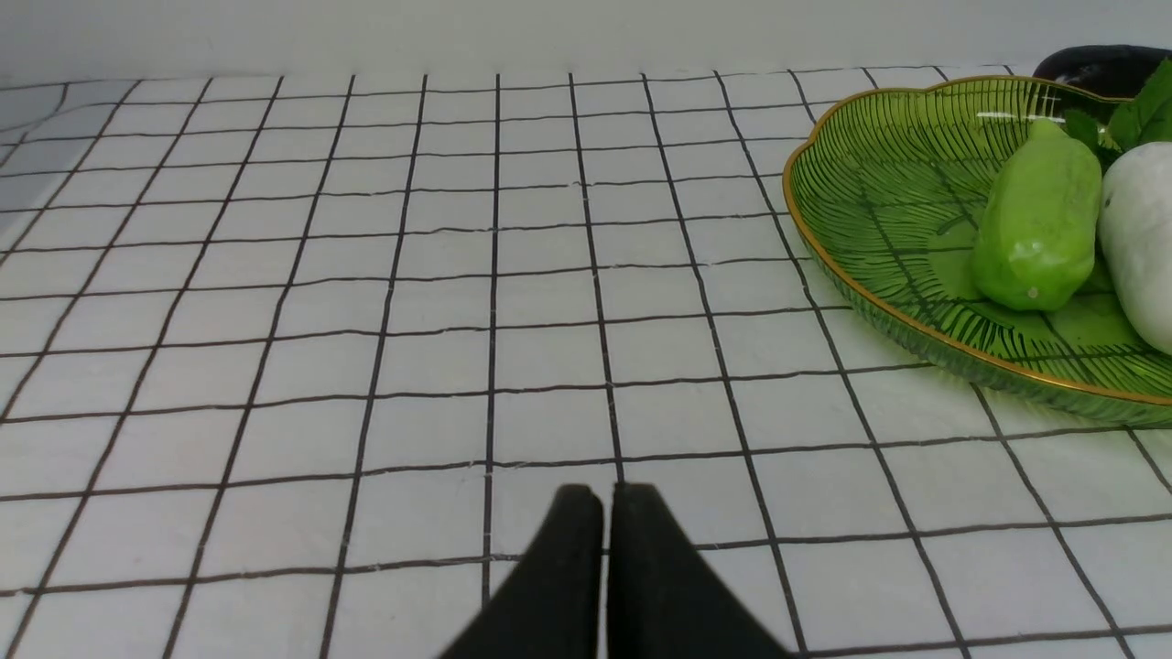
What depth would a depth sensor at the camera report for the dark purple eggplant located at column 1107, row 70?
Roughly 459 mm.
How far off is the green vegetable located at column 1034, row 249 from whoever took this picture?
Its depth is about 332 mm.
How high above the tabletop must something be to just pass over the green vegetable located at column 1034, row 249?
Its top is 43 mm up.
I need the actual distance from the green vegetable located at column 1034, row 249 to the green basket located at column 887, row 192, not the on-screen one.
About 101 mm, straight-line.
